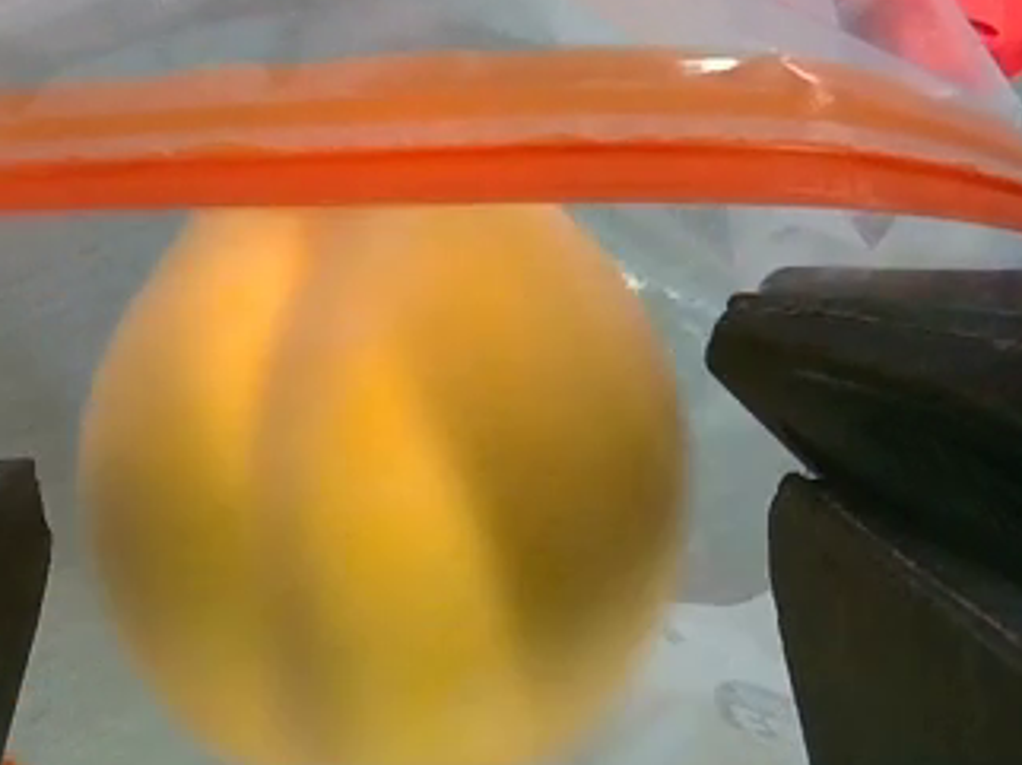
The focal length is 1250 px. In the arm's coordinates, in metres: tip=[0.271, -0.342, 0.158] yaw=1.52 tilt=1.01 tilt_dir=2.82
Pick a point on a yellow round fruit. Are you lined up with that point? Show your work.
Yellow round fruit: at (382, 436)
Spot straight below the gripper: (405, 496)
Offset right in the picture ≈ -0.009 m
Offset up in the picture ≈ 0.007 m
Picture right, in the arm's axes = (cos(yaw), sin(yaw)) = (cos(1.52), sin(1.52)) = (0.051, 0.999)
Picture up, in the arm's axes = (-sin(yaw), cos(yaw)) = (-0.999, 0.051)
Move = offset right × picture right + offset up × picture up = -0.009 × (0.051, 0.999) + 0.007 × (-0.999, 0.051) = (-0.007, -0.009) m
Target = tip + move = (0.271, -0.342) + (-0.007, -0.009) = (0.264, -0.351) m
Length of the move = √((-0.007)² + (-0.009)²) = 0.011 m
Lined up (within 0.02 m)? 0.011 < 0.02, so yes
